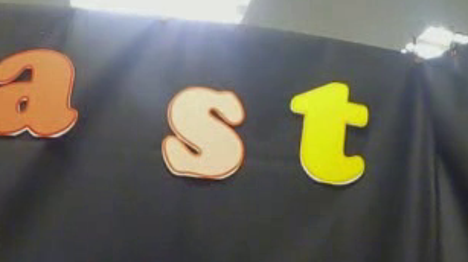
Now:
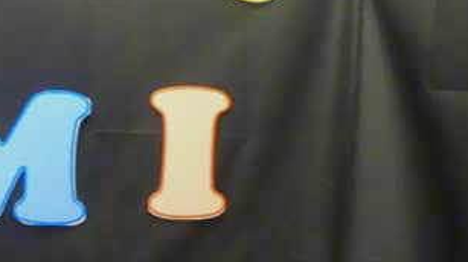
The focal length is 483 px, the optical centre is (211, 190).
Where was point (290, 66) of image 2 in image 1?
[374, 244]
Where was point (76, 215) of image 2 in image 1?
out of view
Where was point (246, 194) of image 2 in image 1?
out of view
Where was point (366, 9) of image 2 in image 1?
[442, 180]
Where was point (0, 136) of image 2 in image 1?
out of view
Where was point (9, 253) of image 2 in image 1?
out of view
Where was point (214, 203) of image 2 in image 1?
out of view
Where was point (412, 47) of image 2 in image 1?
out of view
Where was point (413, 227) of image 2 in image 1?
out of view
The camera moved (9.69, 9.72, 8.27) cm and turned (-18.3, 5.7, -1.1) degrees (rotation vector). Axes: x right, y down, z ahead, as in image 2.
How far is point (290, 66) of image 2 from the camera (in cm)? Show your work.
In image 1: (374, 244)
Lens distortion: too large to triangulate
Depth ~ 94.5 cm
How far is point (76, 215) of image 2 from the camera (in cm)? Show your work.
In image 1: out of view, so can't triangulate
Depth ~ 87.9 cm
